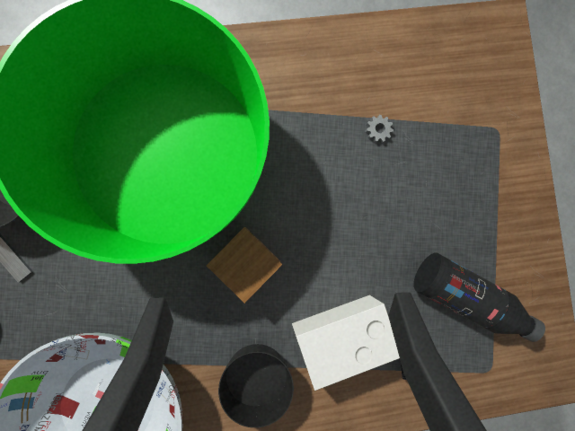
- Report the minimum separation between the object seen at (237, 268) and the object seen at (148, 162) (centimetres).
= 1.5
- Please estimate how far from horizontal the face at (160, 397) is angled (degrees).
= 37
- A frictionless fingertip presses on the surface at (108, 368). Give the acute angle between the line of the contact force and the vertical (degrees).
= 0
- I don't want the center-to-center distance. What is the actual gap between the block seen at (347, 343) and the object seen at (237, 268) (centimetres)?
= 7.0
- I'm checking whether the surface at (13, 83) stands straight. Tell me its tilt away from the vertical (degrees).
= 2
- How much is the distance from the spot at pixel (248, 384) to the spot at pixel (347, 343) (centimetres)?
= 14.4
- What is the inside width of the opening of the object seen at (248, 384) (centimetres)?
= 8.6
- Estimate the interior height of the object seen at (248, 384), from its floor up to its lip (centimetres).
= 4.2
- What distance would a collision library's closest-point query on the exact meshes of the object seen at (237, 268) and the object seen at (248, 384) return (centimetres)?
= 6.1
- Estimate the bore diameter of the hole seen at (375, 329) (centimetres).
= 2.2
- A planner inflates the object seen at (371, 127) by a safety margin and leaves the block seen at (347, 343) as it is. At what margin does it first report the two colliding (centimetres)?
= 20.5
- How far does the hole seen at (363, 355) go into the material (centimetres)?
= 0.4
